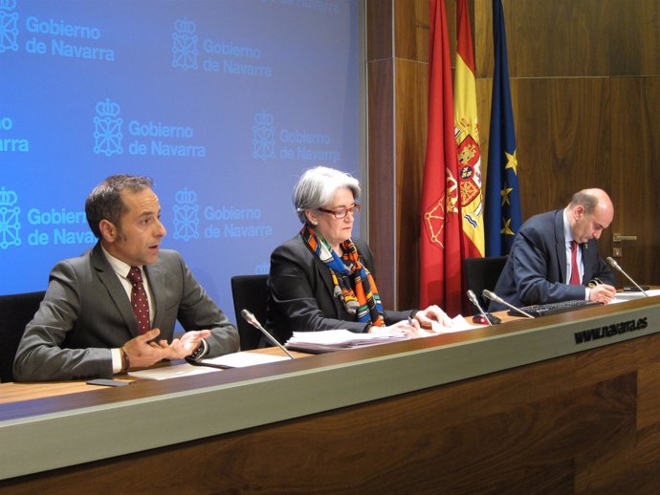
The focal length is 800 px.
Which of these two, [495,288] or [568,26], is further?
[568,26]

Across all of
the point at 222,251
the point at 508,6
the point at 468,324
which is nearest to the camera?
the point at 468,324

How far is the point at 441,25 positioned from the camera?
16.7 ft

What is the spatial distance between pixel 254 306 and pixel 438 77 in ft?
7.88

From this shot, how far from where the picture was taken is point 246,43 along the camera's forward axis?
448cm

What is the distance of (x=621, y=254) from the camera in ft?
20.0

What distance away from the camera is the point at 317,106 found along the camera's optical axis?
4922 millimetres

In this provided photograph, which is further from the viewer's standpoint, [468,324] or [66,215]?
[66,215]

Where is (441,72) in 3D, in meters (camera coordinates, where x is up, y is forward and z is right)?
(1.13, 5.13, 0.71)

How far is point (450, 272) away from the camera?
17.1 feet

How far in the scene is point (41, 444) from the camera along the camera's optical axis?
1.20 metres

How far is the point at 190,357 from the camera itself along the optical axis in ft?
8.05

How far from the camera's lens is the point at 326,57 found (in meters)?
5.00

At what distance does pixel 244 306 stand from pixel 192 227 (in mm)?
972

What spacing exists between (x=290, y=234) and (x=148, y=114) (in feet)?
3.88

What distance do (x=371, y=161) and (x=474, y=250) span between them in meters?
0.88

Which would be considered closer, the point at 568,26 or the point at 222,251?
the point at 222,251

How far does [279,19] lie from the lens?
184 inches

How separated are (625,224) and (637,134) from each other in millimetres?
694

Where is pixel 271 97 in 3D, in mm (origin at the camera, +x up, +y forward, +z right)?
(864, 4617, -339)

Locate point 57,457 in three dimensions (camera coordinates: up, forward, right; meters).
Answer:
(-0.32, 1.22, -0.41)

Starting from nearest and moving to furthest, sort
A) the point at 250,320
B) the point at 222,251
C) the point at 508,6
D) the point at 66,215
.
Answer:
the point at 250,320 < the point at 66,215 < the point at 222,251 < the point at 508,6

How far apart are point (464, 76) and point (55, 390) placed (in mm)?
3856
